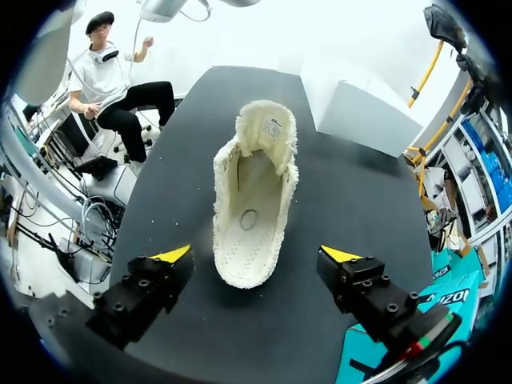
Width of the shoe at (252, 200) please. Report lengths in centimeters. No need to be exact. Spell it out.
Seven centimetres.
